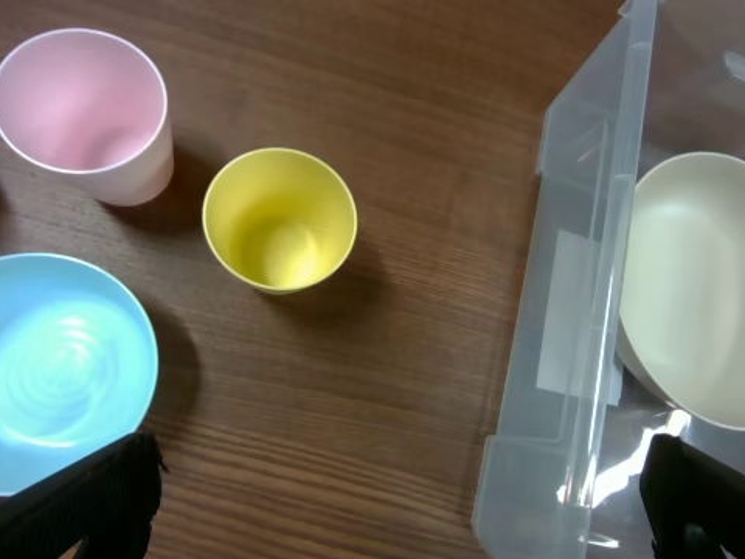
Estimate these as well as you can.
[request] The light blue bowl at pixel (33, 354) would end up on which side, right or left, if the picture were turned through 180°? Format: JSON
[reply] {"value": "right"}
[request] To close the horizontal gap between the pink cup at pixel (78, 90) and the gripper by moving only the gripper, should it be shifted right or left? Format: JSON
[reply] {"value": "left"}
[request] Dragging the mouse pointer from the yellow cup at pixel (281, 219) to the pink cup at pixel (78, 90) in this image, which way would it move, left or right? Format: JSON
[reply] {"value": "left"}
